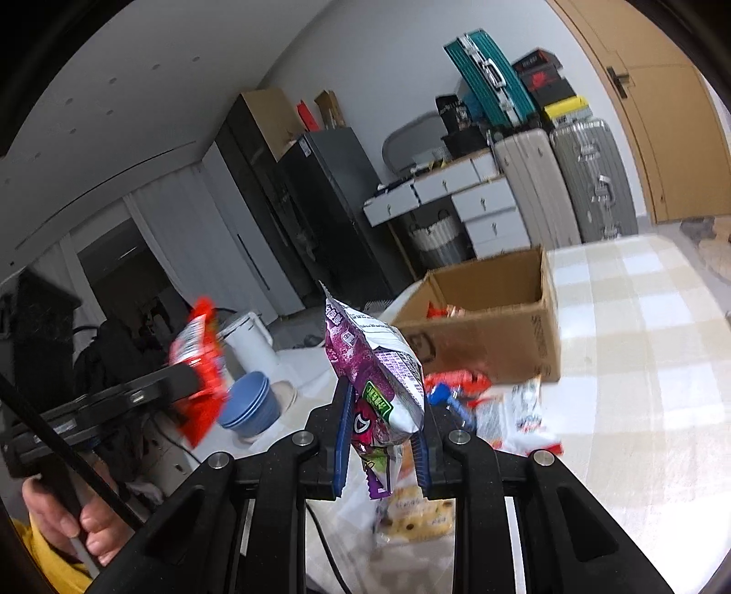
The distance from the camera to the box near (494,338) comes out to twenty-eight centimetres.
In this image, the depth of the white kettle near (251,338) is roughly one hundred three centimetres.
Looking through the camera, the point at (159,252) is about two hundred sixty-seven centimetres away.
The point at (483,230) is farther from the camera than the point at (425,312) by one hundred fifteen centimetres.
Along the camera's viewing axis, the point at (374,117) is one hundred ninety-six centimetres out.
The estimated distance from the white kettle near (251,338) to the box near (494,338) is ninety-eight centimetres.
From the viewpoint, the point at (283,125) is farther than the point at (604,384) by approximately one hundred ninety-four centimetres.
